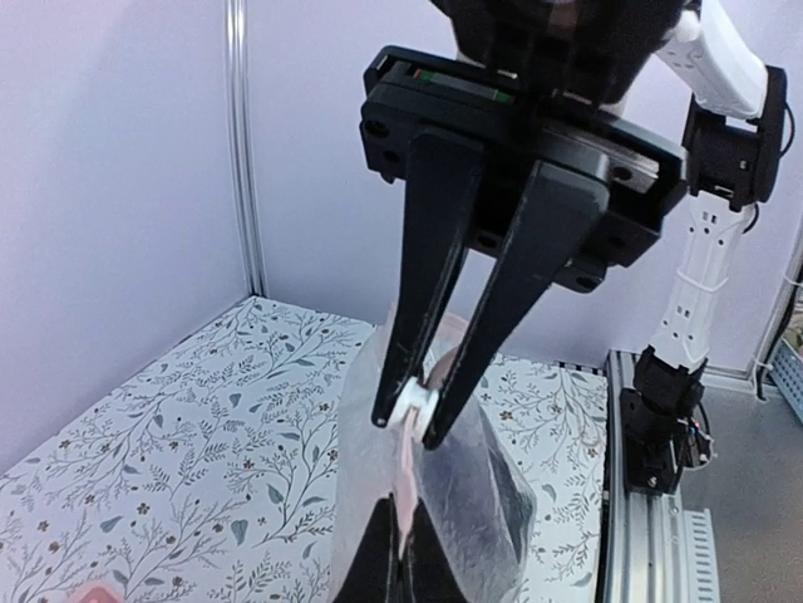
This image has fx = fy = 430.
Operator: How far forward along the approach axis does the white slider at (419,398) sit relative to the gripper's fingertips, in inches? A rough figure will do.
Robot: 1 inch forward.
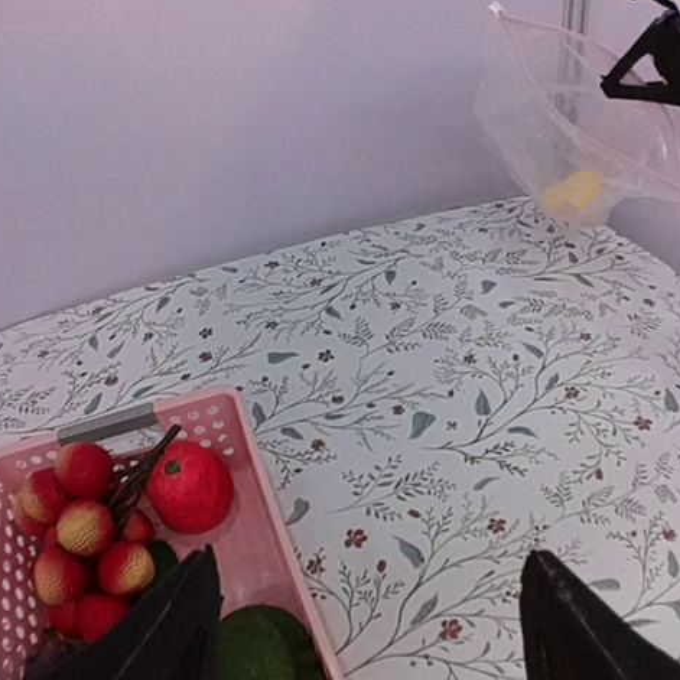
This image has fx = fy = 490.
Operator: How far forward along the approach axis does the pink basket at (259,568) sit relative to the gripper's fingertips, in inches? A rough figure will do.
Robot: 6 inches forward.
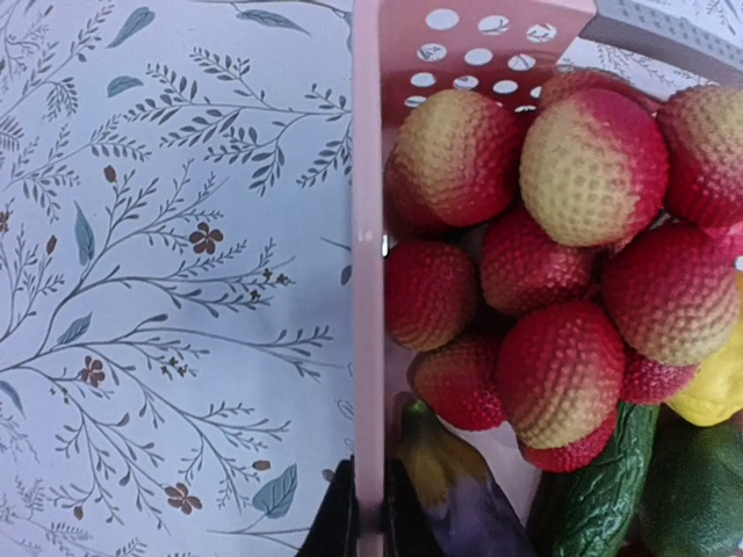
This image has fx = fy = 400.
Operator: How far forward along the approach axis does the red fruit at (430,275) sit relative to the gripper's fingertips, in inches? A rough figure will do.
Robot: 2 inches forward.
